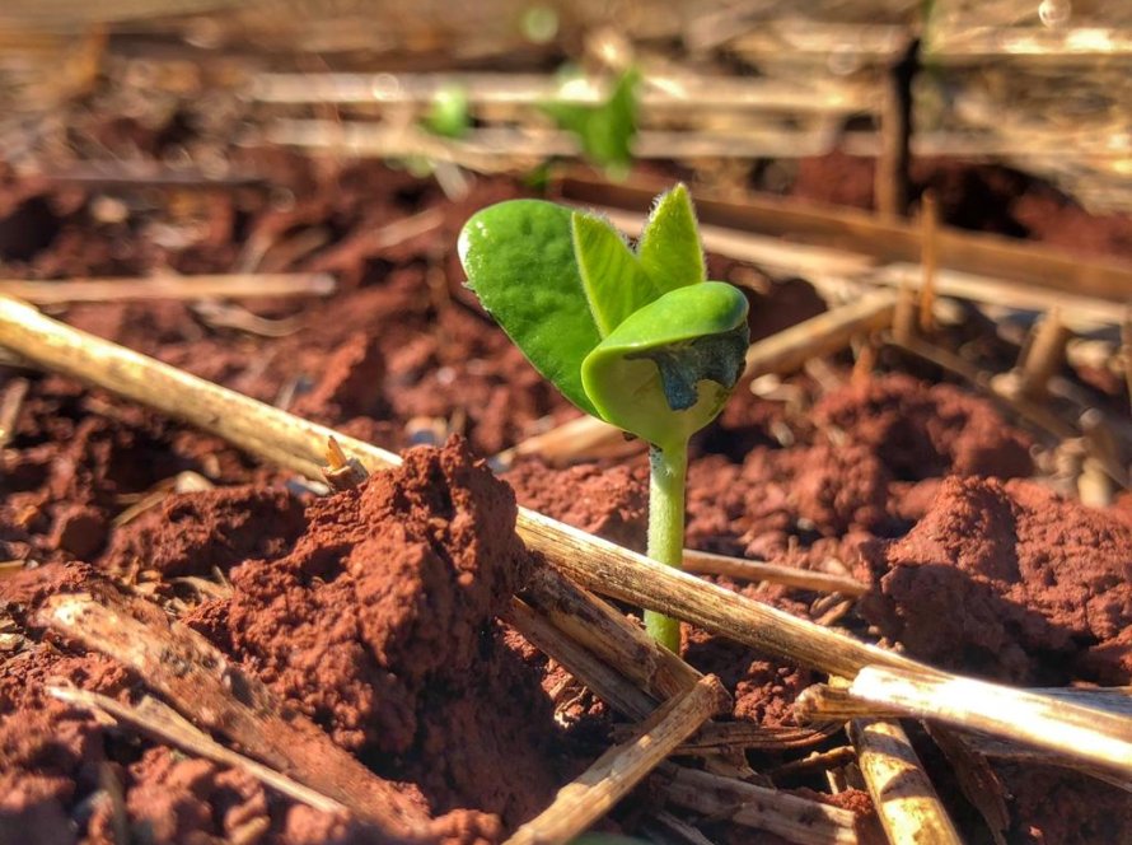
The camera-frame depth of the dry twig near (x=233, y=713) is 16 cm.
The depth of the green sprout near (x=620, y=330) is 16 cm.
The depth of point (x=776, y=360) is 25 cm.
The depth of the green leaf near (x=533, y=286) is 18 cm.
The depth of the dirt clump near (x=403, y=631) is 16 cm.
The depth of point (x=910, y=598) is 18 cm.
